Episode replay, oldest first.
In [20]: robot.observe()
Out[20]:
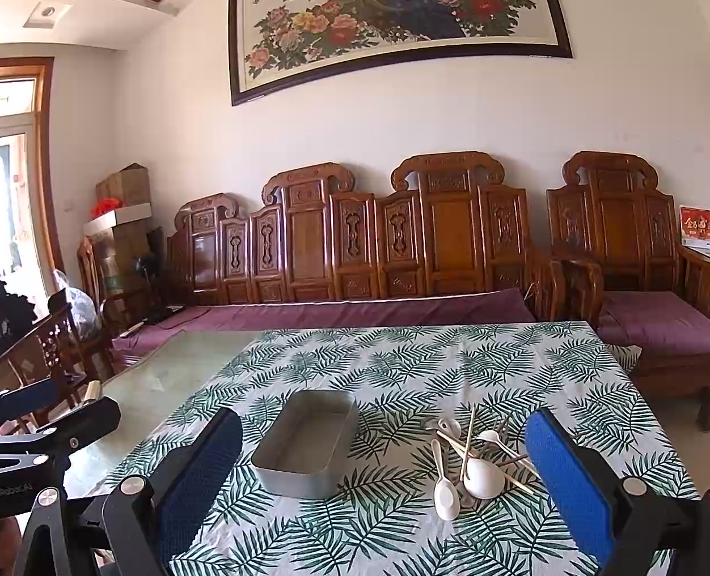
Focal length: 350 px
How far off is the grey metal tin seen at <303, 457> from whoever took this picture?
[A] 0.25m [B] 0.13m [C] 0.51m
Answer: C
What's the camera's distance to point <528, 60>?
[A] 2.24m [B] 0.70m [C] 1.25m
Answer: C
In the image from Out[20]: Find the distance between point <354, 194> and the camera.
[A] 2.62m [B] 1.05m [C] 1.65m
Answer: C
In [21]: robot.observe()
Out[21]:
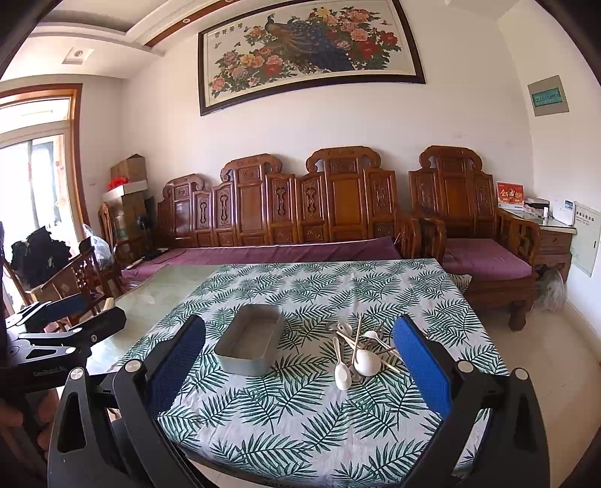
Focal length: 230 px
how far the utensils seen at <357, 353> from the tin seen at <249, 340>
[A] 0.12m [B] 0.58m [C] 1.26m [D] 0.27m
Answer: D
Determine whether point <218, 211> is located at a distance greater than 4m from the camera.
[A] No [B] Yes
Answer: A
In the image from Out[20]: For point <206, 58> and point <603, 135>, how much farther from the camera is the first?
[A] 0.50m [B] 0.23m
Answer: A
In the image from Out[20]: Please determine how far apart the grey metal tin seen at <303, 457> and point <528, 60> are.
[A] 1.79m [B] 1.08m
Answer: A
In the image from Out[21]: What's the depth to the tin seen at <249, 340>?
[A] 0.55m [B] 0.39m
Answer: A
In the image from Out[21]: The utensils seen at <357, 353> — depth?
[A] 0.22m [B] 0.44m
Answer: B
